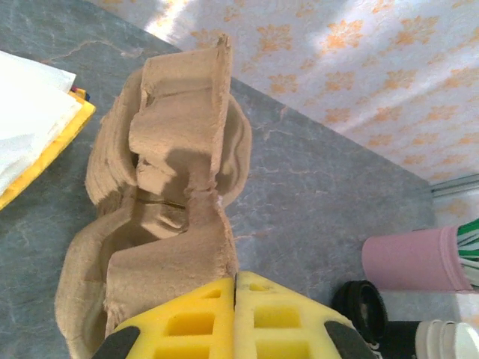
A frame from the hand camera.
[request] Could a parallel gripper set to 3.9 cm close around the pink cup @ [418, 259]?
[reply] nope
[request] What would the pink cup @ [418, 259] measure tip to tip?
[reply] ~15.1 cm
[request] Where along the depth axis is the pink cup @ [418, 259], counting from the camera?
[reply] ~47.0 cm
